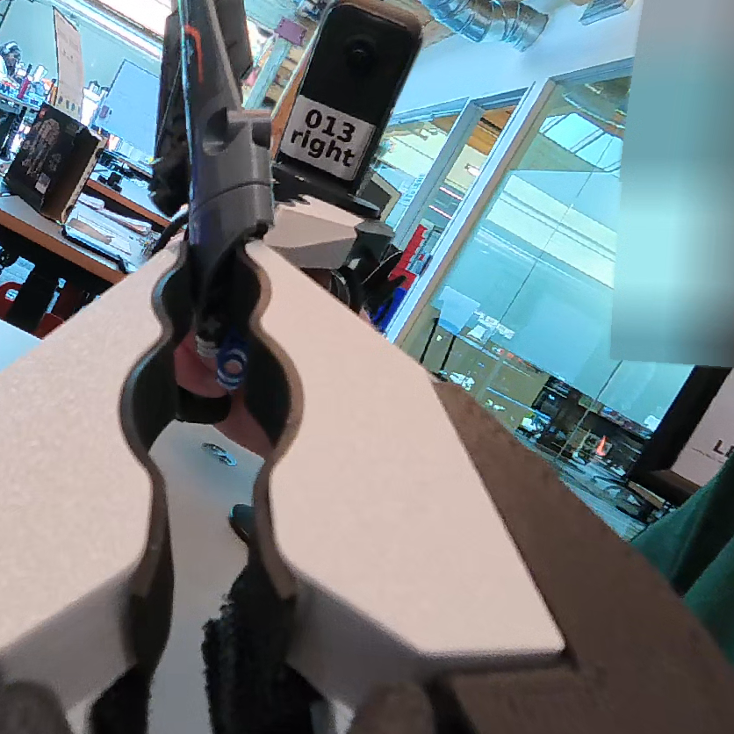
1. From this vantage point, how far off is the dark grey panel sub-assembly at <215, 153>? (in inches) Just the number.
4.9
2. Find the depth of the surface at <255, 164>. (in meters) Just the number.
0.123
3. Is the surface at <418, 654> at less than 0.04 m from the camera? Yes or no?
no
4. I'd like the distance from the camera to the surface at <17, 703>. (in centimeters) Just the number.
5.5
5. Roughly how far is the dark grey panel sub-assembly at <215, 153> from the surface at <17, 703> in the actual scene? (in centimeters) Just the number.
9.5
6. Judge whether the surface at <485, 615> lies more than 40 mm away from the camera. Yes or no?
yes
